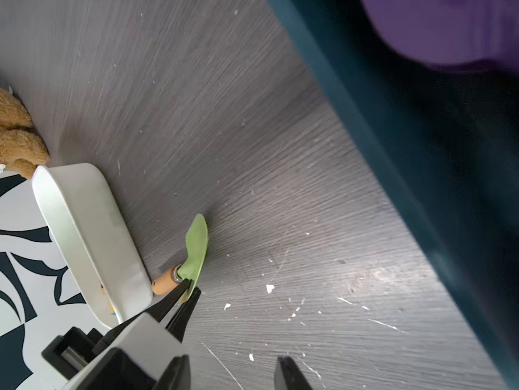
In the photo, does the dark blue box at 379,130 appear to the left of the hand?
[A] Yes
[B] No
B
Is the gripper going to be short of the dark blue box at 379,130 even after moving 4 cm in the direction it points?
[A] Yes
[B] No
B
